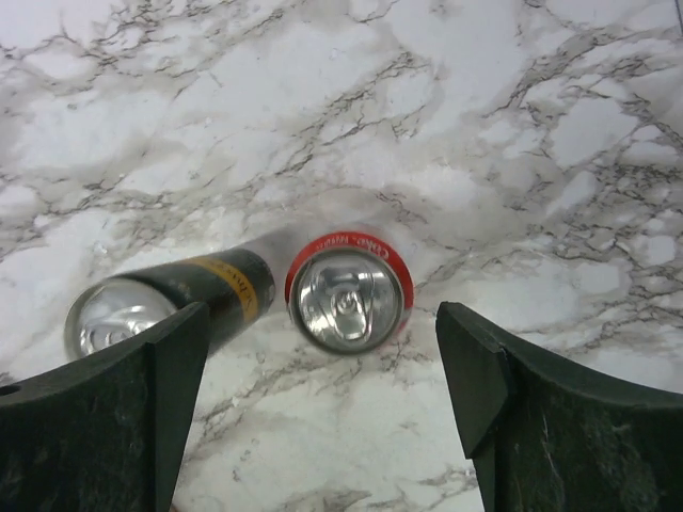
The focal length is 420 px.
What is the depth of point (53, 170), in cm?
32.1
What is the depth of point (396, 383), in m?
0.322
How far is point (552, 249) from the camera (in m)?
0.299
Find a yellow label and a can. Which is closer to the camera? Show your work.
Yellow label: at (221, 269), depth ~ 23.4 cm
Can: at (349, 293), depth ~ 19.7 cm
Depths: 19.7 < 23.4
Closer: can
